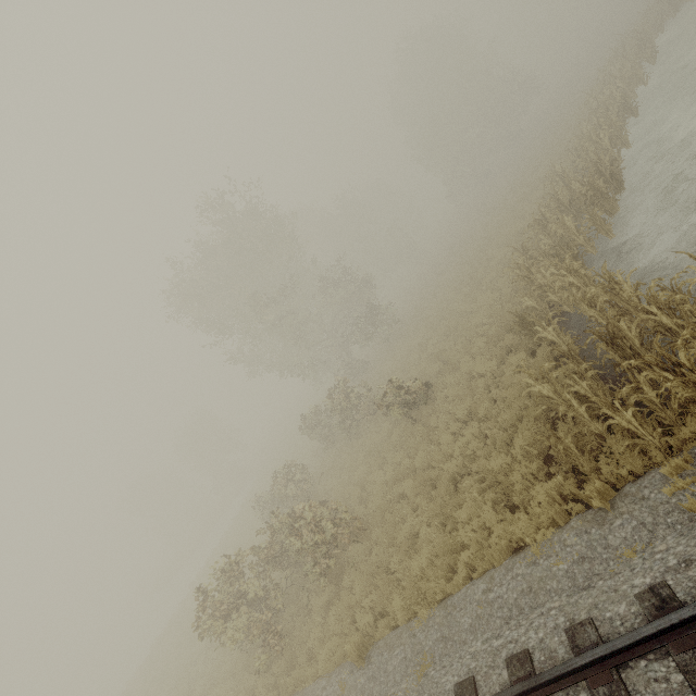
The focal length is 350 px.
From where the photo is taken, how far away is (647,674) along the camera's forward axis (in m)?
3.83

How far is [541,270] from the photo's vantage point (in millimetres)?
11266

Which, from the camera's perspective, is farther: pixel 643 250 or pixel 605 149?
pixel 605 149

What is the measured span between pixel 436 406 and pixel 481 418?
2690mm

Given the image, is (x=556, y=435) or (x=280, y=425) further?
(x=280, y=425)

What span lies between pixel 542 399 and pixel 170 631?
96.0ft

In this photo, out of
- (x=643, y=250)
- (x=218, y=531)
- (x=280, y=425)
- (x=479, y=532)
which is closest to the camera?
(x=479, y=532)

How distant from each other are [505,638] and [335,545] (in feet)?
22.7

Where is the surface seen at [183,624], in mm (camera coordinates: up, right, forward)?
(-17646, -10504, 22188)

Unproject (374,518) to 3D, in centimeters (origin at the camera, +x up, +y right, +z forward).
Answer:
(-579, 91, 1184)

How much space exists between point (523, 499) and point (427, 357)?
1136cm

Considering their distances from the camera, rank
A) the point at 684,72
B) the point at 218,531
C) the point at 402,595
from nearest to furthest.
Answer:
the point at 402,595, the point at 684,72, the point at 218,531

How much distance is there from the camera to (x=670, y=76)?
58.1 ft

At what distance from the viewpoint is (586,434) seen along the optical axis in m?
7.19

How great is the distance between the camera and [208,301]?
2478cm

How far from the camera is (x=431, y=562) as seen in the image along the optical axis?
27.4 ft

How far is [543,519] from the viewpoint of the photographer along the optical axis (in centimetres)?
640

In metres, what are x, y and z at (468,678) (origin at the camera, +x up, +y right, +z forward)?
(-5.05, 1.84, 5.32)
